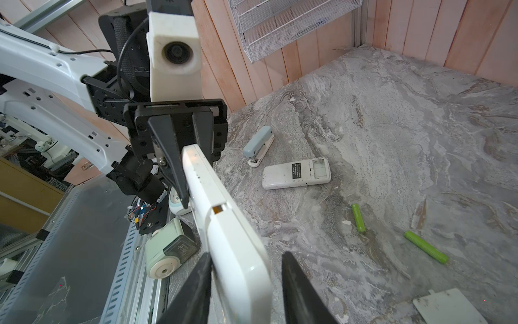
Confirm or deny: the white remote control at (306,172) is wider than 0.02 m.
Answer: Yes.
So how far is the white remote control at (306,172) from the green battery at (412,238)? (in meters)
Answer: 0.171 m.
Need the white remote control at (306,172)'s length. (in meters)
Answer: 0.133 m.
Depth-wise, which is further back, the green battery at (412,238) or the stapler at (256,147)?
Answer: The stapler.
